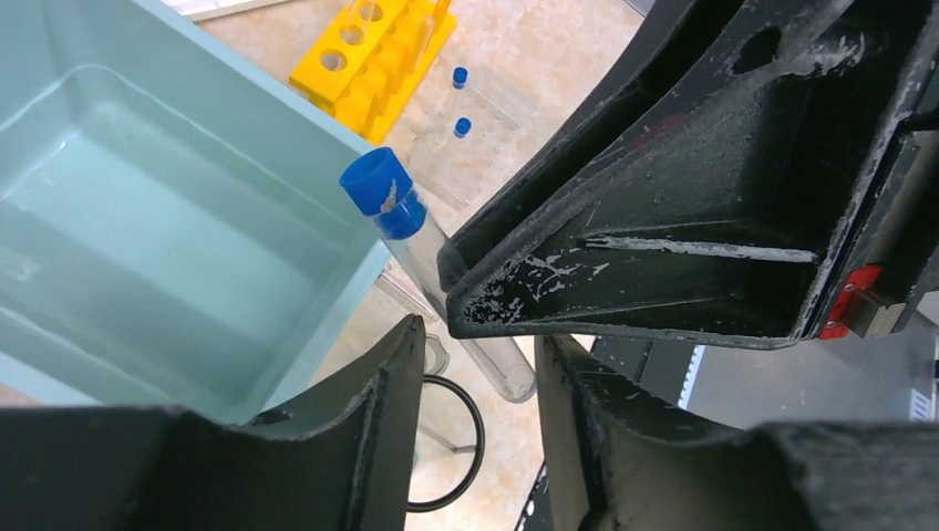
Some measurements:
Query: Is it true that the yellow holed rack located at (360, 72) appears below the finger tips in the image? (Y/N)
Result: N
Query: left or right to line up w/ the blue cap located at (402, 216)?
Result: left
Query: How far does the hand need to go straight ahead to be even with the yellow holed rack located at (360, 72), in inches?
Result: 11.9 inches
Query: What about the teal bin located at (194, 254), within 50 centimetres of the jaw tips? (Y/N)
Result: Y
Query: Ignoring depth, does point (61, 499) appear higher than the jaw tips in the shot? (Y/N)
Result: N
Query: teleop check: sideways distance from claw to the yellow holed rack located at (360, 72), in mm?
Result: left by 99 millimetres
